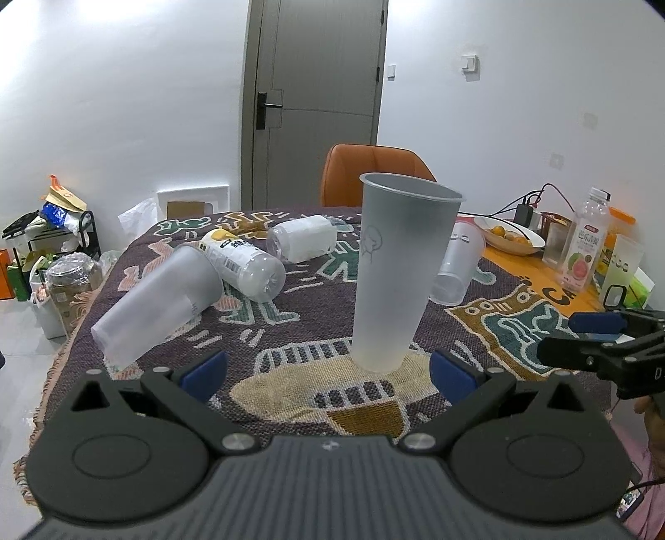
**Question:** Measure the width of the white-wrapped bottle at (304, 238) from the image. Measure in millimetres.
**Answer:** 68 mm

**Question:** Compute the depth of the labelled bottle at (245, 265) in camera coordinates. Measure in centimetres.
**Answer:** 36.0 cm

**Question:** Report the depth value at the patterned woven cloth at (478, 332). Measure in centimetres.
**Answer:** 35.2 cm

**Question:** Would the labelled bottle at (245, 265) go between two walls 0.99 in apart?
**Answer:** no

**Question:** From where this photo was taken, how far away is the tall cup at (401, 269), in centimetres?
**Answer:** 23.0 cm

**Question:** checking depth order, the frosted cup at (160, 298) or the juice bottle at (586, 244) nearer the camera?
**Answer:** the frosted cup

